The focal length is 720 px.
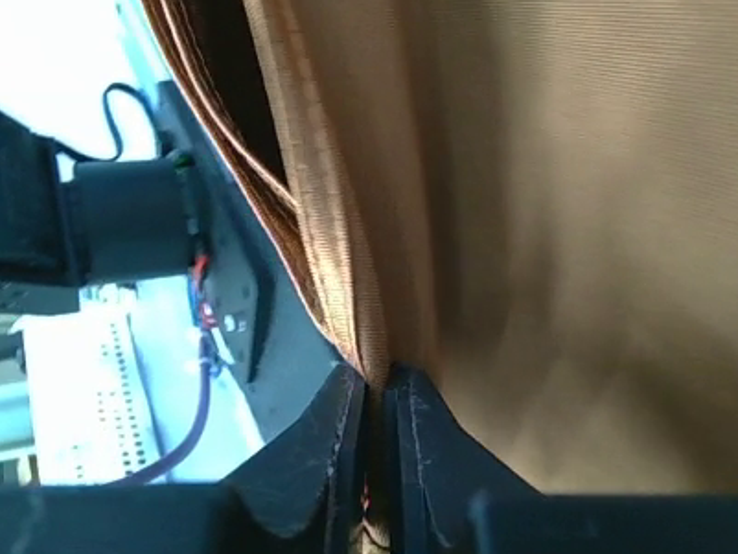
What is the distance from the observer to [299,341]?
291mm

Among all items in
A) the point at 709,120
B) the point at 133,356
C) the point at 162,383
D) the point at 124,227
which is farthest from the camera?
the point at 133,356

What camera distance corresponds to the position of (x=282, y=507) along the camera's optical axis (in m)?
0.077

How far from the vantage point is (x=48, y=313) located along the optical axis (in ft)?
1.159

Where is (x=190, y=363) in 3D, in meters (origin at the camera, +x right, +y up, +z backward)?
(-0.128, -0.062, -0.520)

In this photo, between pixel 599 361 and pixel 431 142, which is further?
pixel 431 142

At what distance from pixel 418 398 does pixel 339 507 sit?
0.033 m

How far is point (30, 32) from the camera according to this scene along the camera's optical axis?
0.604 m

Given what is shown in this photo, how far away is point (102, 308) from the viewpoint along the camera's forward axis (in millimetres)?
830

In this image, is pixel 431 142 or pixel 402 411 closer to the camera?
pixel 402 411

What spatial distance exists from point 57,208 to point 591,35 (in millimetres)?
291

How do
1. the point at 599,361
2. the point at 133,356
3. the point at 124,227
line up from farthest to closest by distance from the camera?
the point at 133,356 → the point at 124,227 → the point at 599,361

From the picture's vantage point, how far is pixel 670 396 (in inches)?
4.64

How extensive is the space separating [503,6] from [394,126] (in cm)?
3.2

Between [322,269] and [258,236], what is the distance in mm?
183

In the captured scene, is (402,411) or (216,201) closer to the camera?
(402,411)

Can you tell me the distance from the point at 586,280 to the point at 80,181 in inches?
11.46

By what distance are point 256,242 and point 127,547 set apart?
293 mm

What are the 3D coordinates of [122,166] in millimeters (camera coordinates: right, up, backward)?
(-125, 56, -372)

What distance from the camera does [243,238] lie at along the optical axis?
329 millimetres

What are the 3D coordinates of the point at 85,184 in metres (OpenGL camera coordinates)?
(-0.137, 0.044, -0.355)

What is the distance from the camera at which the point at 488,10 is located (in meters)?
0.142

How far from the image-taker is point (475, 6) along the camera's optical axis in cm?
14.6
